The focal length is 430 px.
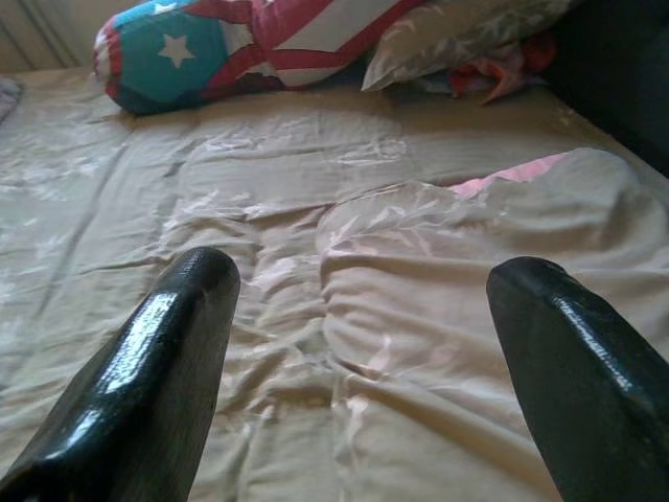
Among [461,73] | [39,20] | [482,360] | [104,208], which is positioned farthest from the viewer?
[39,20]

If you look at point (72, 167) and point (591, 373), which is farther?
point (72, 167)

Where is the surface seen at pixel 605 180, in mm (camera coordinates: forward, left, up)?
(454, -294, 77)

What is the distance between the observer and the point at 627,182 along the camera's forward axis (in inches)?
17.52

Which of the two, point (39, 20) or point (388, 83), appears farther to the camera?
point (39, 20)

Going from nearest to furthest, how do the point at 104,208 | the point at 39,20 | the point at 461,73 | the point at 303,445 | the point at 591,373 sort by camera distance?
the point at 591,373
the point at 303,445
the point at 104,208
the point at 461,73
the point at 39,20

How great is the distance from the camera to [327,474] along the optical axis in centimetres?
38.6

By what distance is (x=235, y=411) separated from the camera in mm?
441

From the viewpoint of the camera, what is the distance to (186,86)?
951 mm

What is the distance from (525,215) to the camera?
445 millimetres

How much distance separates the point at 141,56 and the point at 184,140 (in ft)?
0.707

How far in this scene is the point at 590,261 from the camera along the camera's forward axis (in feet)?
1.274

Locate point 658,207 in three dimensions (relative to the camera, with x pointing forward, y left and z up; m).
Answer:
(0.418, -0.324, 0.043)

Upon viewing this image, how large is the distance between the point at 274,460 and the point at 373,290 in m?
0.191

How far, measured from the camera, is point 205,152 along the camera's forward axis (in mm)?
845

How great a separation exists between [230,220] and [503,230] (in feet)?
1.407

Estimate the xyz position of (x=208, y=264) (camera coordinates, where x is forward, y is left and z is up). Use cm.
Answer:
(9.1, 2.8, -0.3)

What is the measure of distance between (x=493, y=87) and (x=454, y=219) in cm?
53.9

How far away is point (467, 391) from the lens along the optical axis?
0.317 m

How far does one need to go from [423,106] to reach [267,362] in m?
0.660

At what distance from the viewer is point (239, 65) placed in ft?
3.104

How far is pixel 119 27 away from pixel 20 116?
0.383m

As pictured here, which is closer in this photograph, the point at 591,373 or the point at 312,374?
the point at 591,373
